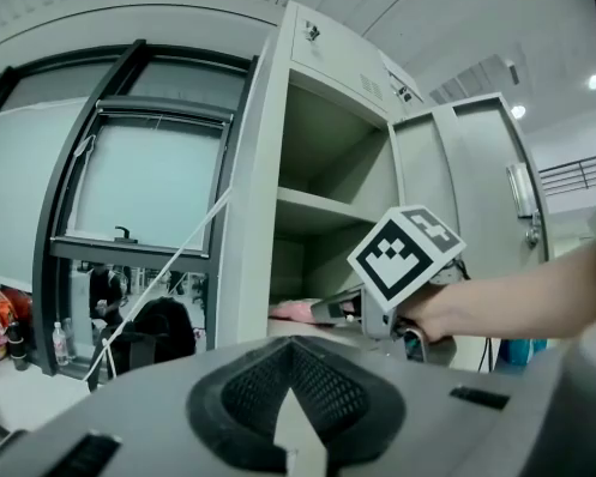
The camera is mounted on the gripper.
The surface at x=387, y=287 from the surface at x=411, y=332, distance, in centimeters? 6
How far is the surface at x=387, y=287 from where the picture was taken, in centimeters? 14
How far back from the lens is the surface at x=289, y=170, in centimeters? 63
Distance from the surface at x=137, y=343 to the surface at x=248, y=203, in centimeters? 61
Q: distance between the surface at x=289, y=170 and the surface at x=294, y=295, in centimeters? 45
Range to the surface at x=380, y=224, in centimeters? 16
